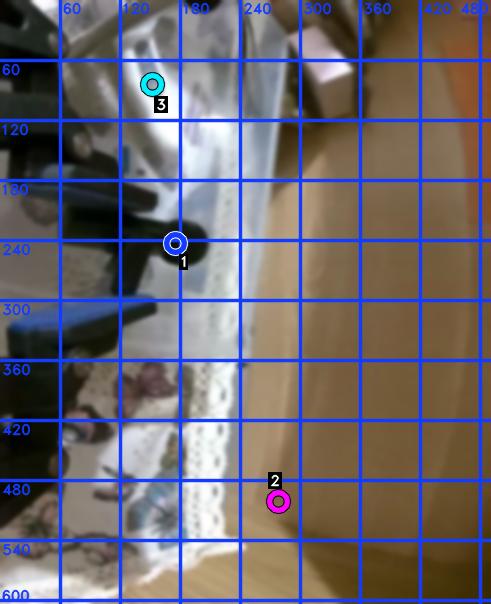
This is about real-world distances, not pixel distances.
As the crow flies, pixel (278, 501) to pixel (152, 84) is 0.396 metres.
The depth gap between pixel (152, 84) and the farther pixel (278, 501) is 0.139 metres.
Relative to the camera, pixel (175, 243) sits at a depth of 0.128 metres.
